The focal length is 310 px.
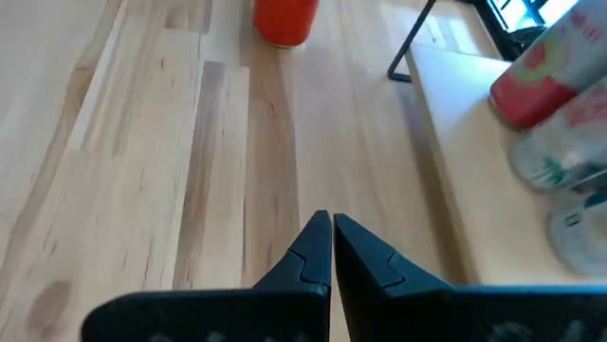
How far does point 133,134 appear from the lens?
0.805 ft

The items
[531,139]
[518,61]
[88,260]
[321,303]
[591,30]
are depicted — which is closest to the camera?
[321,303]

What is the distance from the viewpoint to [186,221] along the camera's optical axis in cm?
22.3

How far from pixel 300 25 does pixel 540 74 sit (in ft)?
0.728

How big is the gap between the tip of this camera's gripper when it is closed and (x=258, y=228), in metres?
0.136

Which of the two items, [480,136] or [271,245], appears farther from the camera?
[480,136]

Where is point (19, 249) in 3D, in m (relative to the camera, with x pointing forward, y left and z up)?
(0.189, 0.181, -0.048)

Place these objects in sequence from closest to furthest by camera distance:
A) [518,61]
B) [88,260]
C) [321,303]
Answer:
[321,303] < [88,260] < [518,61]

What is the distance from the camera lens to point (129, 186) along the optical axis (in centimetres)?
22.4

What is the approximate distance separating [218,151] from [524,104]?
0.272m

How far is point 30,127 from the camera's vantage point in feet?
0.745

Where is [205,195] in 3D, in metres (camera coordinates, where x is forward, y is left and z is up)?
(0.236, 0.081, -0.018)

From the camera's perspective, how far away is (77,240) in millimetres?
199

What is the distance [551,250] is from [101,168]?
34.9 cm

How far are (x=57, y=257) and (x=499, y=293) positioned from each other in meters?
0.243

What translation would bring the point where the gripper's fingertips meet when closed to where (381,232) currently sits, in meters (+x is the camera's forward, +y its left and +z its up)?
(0.149, -0.049, -0.033)

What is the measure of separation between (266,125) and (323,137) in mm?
55

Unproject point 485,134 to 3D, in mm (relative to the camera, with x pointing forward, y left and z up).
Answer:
(285, -162, 34)

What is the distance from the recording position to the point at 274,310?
34mm

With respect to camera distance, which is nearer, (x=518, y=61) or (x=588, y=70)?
(x=588, y=70)

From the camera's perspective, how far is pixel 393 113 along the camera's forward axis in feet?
1.091

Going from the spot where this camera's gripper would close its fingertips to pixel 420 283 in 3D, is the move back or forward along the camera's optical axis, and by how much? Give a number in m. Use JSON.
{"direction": "back", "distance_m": 0.050}

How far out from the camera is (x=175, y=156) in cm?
24.5

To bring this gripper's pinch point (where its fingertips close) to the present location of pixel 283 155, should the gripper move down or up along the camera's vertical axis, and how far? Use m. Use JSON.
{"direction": "up", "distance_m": 0.032}

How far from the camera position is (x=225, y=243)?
22.2 cm

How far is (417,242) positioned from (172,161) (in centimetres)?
21.4

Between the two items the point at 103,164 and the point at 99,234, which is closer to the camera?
the point at 99,234
